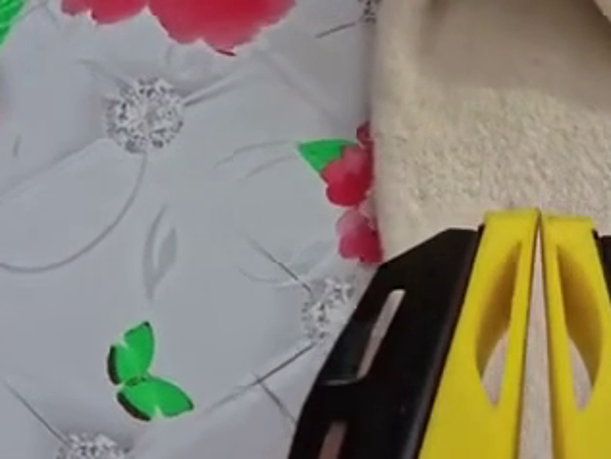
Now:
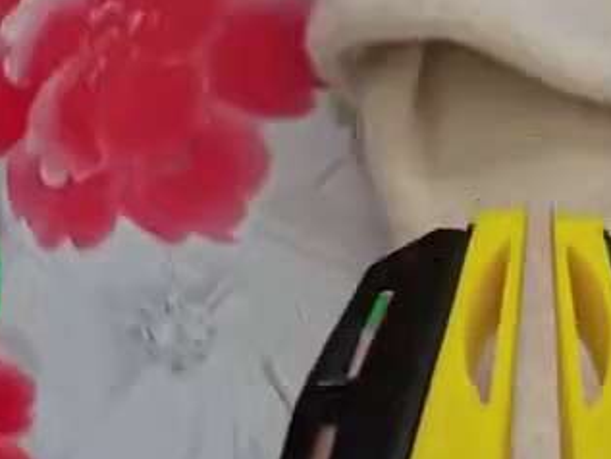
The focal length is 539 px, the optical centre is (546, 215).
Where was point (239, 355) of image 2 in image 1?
[195, 152]
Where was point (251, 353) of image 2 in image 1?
[205, 154]
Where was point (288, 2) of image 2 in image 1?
out of view
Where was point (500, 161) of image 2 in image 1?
[484, 63]
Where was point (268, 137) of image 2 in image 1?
out of view
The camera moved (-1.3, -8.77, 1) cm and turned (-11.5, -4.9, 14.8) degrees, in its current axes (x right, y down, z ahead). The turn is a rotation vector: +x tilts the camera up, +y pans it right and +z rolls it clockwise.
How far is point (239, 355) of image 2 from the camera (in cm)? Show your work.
Same point in image 1: (195, 152)
Lens distortion: too large to triangulate
Depth: about 19.7 cm
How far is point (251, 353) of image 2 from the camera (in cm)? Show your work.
Same point in image 1: (205, 154)
Lens distortion: too large to triangulate
Depth: about 19.8 cm
